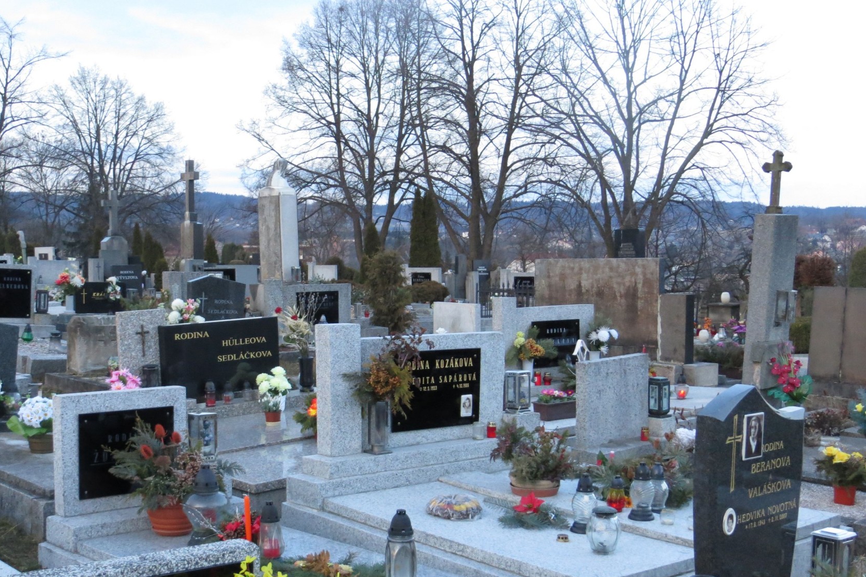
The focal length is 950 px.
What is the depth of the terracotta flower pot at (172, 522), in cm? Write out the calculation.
Endpoints: (151, 527), (189, 519)
Physical size ≈ 28.4 cm
Size in the image = √((189 − 151)² + (527 − 519)²) = 39 px
Distance = focal length × physical size / size in the image = 950 × 28.4 / 39 = 691.8 cm
